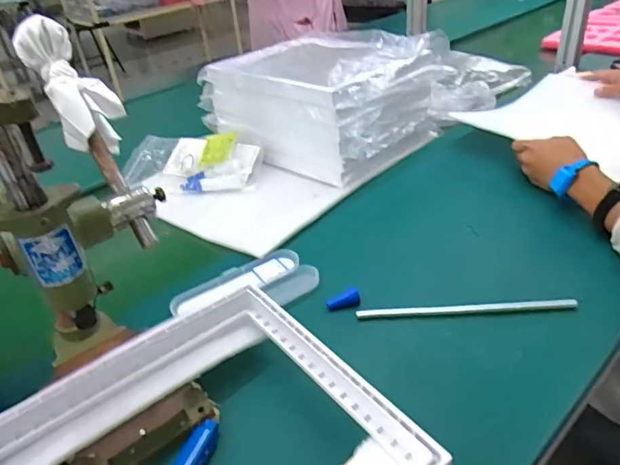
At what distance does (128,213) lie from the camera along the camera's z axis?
1.388 ft

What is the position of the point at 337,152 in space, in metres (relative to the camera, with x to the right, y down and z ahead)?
(0.043, -0.126, 0.773)

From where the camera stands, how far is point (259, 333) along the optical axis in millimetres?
511

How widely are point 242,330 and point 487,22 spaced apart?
1889 millimetres

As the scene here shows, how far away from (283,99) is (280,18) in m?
0.944

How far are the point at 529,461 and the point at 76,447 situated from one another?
38.6cm

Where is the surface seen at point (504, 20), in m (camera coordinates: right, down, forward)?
(0.754, -0.823, 1.905)

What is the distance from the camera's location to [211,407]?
478 millimetres

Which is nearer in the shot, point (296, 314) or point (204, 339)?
point (204, 339)

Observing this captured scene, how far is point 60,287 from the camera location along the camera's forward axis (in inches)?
15.14

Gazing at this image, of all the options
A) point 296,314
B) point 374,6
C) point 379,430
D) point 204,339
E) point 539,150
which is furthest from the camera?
point 374,6

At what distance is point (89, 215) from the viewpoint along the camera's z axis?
399 mm

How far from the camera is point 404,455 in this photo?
1.232ft

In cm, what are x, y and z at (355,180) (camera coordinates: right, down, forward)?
(7.3, -8.3, 78.4)

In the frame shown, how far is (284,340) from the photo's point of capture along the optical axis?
0.483 m

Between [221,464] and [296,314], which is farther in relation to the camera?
[296,314]

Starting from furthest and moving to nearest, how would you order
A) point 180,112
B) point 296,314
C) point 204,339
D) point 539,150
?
point 180,112, point 539,150, point 296,314, point 204,339

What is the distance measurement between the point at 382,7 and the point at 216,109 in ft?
4.092

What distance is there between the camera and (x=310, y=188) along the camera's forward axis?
2.666ft

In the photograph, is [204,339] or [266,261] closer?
[204,339]

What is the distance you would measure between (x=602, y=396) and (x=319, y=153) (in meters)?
0.560

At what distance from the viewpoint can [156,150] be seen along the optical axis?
0.942 metres

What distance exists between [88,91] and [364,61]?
46.7 cm
